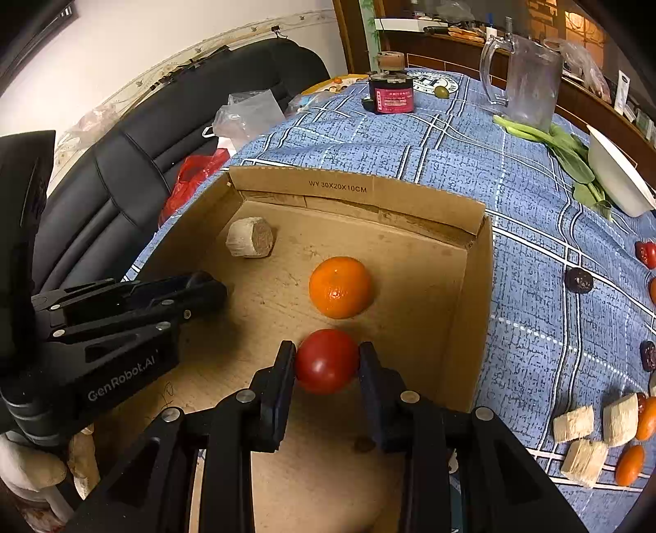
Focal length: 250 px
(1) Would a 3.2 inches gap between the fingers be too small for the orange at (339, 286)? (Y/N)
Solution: N.
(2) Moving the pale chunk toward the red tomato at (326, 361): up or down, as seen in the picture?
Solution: Down.
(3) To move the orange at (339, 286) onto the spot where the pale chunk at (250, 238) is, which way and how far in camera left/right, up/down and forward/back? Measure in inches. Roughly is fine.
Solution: 2 inches to the left, 1 inch up, 1 inch forward.
